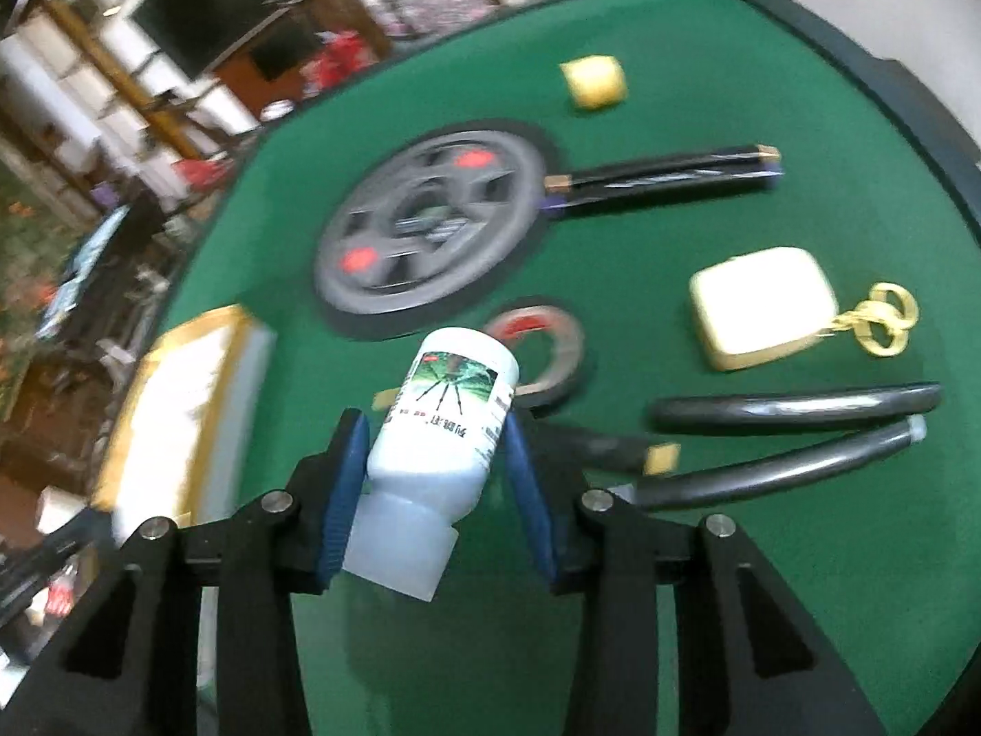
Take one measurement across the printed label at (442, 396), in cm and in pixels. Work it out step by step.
Real size ≈ 3.0 cm
Endpoints: (405, 381), (502, 421)
Size in the image = √((502 - 405)² + (421 - 381)²) = 105 px
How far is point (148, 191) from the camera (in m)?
1.56
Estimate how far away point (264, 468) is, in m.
0.25
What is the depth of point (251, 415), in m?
0.29
